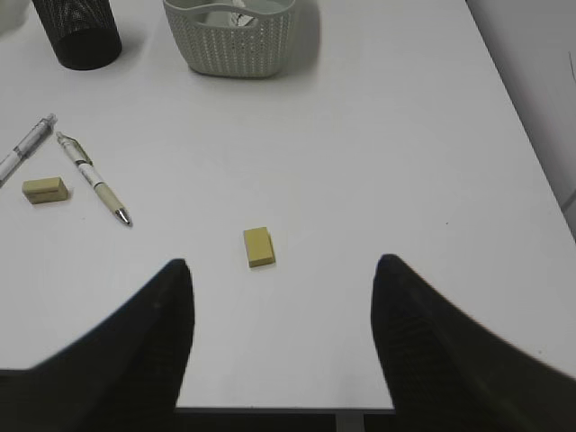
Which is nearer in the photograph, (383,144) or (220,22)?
(383,144)

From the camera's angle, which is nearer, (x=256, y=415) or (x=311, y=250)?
(x=256, y=415)

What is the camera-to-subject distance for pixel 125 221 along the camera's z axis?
1.302ft

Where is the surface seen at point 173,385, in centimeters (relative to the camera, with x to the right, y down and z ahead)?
(-2.7, 4.2, 10.1)

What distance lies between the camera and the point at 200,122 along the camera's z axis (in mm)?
481

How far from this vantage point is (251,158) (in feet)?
1.48

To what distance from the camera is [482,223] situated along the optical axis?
407mm

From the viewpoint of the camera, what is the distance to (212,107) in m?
0.50

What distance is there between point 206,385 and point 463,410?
0.928ft

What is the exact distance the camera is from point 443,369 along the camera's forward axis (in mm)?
76

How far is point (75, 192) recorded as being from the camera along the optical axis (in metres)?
0.42

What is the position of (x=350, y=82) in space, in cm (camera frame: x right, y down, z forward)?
(7.2, -13.9, 52.7)

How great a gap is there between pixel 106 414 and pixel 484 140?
0.48 metres

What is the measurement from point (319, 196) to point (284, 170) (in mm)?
47

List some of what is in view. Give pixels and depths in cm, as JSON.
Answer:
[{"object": "basket", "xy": [238, 40], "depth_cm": 47.7}]

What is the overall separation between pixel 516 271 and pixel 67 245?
0.39 metres

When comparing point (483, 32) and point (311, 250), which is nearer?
point (311, 250)

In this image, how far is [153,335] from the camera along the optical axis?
87mm
